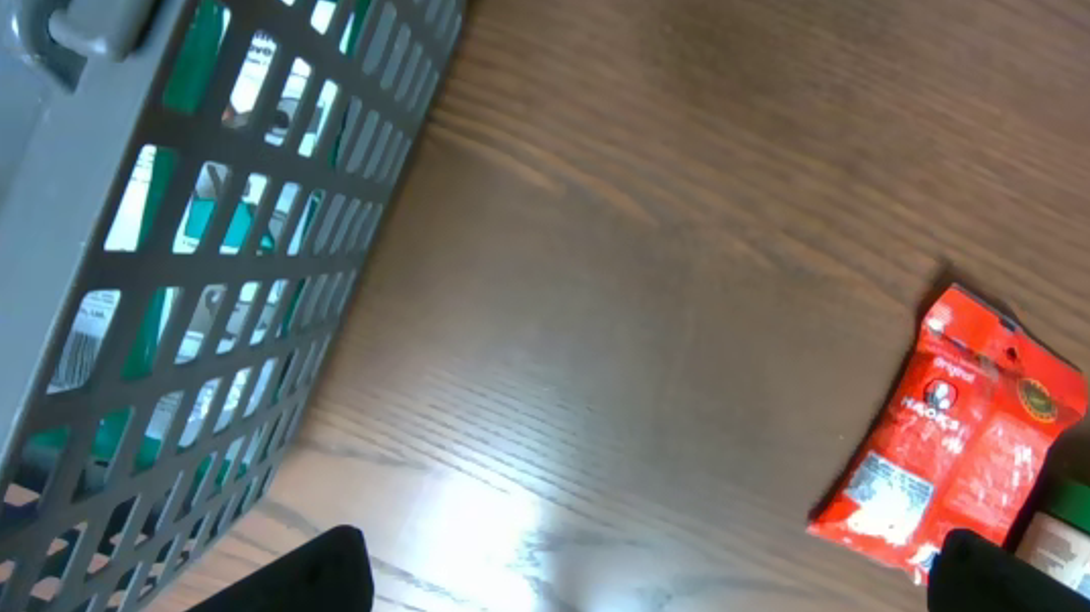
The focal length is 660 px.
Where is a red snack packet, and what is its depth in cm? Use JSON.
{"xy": [991, 395], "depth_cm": 37.3}
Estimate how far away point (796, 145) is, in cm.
39.1
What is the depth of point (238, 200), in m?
0.193
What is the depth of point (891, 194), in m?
0.395
